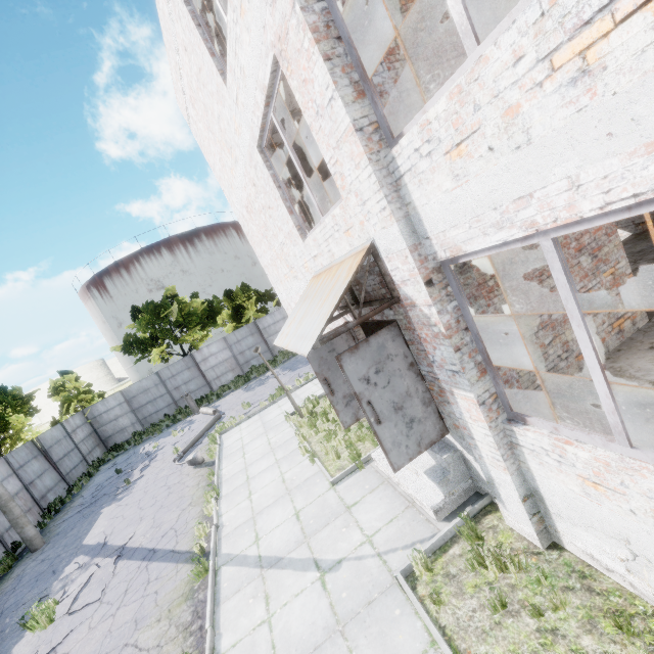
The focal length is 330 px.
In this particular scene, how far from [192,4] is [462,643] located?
11.4 metres

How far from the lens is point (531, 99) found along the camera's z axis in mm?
2127

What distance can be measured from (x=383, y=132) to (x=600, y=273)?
15.0 ft

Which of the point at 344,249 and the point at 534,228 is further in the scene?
the point at 344,249

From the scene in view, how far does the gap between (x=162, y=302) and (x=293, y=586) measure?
26.1m

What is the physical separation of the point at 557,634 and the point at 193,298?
3271cm

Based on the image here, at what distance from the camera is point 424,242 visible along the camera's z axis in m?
3.74

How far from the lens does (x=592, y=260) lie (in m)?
5.45

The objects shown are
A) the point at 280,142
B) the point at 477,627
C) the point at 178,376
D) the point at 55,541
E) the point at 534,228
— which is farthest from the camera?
the point at 178,376

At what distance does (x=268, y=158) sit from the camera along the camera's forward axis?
7.06 metres

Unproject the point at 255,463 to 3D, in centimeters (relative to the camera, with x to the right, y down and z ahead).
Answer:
(-238, 458, 1097)

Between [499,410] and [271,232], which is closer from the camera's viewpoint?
[499,410]

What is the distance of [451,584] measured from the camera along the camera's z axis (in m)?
4.52

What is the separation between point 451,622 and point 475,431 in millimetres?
2355

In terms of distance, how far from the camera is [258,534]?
24.4 ft

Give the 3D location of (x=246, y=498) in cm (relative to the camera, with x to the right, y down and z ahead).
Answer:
(-225, 480, 917)

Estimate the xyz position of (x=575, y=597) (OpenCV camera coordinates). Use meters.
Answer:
(2.85, 3.10, 3.75)

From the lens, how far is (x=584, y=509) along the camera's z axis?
11.8ft

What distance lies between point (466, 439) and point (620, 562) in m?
2.06

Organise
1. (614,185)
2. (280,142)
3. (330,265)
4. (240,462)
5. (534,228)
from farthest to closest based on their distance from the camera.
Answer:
1. (240,462)
2. (280,142)
3. (330,265)
4. (534,228)
5. (614,185)

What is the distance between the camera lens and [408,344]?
5.32m

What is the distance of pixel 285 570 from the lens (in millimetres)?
6105

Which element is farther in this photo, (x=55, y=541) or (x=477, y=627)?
(x=55, y=541)
